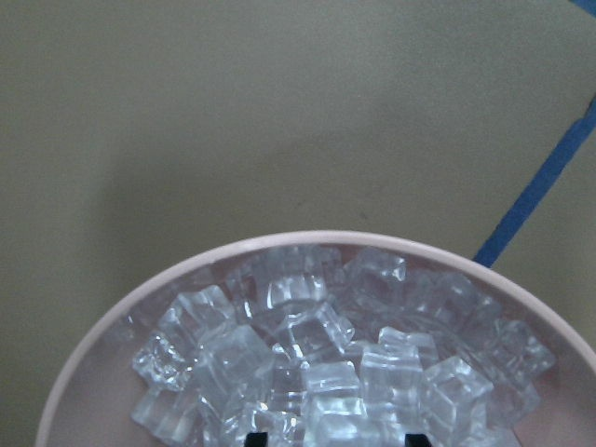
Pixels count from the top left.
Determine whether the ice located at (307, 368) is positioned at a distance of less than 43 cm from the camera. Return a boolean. True
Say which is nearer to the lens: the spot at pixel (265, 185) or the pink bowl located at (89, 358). The pink bowl located at (89, 358).
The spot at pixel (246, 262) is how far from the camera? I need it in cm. About 16.5 cm.
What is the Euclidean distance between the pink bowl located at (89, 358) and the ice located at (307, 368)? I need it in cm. About 8.1 cm.
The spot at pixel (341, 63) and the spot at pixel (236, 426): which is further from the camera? The spot at pixel (341, 63).
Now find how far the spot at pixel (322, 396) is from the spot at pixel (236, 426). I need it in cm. About 4.1 cm.
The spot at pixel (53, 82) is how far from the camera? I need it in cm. About 22.0 cm.
